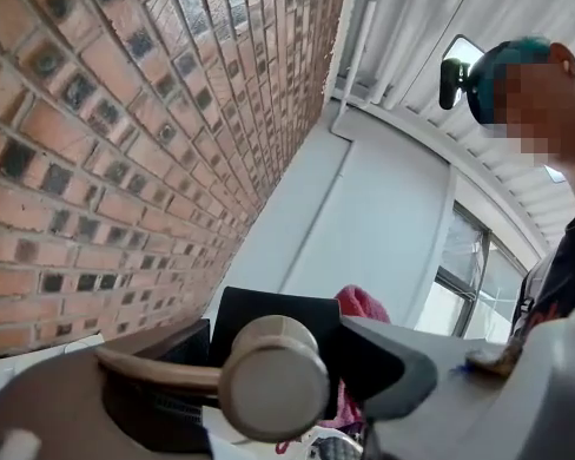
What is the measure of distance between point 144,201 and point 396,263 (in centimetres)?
144.5

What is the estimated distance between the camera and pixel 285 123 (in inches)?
34.28

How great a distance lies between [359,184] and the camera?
51.17 inches

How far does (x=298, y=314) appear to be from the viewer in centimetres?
9.8

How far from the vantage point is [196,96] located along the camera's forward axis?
0.328 meters

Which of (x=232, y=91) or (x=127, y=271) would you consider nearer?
(x=127, y=271)

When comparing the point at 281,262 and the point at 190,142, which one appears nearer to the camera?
the point at 190,142

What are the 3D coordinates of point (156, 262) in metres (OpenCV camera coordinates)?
(-0.408, 0.100, 0.477)

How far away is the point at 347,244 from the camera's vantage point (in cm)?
121.3

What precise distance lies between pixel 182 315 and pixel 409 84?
92.68 inches

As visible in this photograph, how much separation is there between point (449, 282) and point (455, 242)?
0.469 metres

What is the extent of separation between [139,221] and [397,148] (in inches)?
72.23

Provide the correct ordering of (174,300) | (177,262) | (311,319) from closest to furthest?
(311,319) → (177,262) → (174,300)

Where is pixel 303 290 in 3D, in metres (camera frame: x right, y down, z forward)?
(0.106, 0.408, 1.154)

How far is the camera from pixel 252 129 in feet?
2.054

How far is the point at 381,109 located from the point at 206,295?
6.576ft

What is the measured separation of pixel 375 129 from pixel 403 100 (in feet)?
1.375

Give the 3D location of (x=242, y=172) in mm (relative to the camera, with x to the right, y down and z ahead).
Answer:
(-196, -247, 738)

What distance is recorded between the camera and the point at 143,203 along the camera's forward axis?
1.143 feet

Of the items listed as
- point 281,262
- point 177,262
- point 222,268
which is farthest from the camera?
point 281,262

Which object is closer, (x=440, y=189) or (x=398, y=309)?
(x=398, y=309)

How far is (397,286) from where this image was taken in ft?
3.772

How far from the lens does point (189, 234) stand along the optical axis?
1.930 ft
